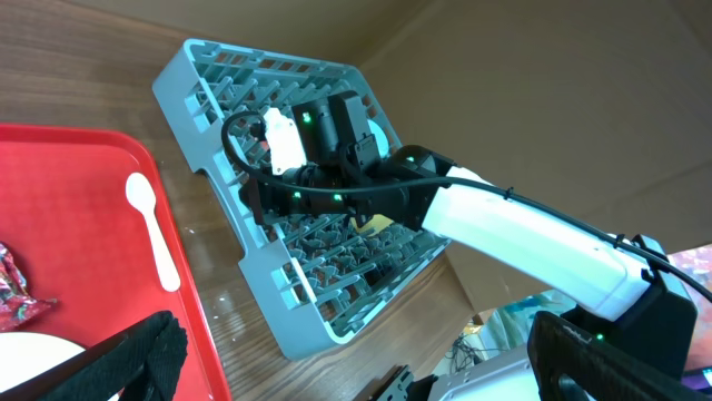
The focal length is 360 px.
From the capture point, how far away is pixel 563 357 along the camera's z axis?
0.259 ft

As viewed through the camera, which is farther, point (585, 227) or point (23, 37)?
point (23, 37)

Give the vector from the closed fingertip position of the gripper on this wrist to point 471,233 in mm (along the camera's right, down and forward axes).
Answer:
(105, -5, 232)

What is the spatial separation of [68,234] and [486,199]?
438mm

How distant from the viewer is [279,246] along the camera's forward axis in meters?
0.468

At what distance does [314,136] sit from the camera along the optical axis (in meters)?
0.357

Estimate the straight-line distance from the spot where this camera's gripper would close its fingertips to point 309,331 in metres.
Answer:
0.402

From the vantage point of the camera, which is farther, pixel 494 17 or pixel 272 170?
pixel 494 17

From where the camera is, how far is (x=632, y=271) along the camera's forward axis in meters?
0.285

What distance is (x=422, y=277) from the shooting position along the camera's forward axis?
2.841ft

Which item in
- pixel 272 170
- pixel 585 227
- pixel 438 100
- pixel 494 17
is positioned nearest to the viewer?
pixel 585 227

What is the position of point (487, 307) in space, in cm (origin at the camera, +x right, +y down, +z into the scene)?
(35.9, 29.1, 98.6)

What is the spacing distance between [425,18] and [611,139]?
0.541 metres

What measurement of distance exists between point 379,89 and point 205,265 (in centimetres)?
75.2

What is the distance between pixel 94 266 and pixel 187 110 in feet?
0.808

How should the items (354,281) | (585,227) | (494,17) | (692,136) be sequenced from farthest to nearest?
1. (494,17)
2. (692,136)
3. (354,281)
4. (585,227)

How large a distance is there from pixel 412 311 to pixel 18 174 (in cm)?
68.0

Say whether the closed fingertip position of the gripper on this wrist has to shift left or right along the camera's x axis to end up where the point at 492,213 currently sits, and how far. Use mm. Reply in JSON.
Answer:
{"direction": "right", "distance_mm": 119}

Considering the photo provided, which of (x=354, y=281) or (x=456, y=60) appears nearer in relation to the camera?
(x=354, y=281)

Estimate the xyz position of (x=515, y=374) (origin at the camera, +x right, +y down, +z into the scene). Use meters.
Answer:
(0.168, 0.182, 0.377)

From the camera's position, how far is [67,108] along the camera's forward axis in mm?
449

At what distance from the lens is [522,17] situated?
2.727 ft

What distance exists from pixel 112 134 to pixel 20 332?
0.244m

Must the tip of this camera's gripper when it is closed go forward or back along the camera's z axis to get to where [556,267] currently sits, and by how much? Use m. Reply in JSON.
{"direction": "forward", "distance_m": 0.213}

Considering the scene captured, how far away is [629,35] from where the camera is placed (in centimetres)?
73.2

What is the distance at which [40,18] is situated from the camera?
0.475m

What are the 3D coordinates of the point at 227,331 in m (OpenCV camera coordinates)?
(-0.170, 0.170, 0.473)
